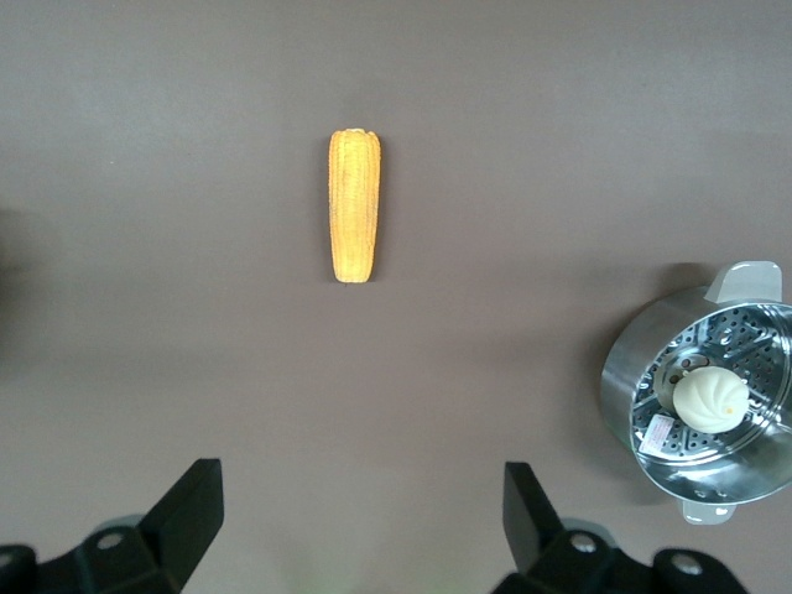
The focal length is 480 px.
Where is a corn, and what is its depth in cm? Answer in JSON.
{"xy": [353, 185], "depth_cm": 46.8}
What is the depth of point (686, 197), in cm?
52.6
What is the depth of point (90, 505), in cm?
60.5
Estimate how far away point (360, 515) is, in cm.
62.1
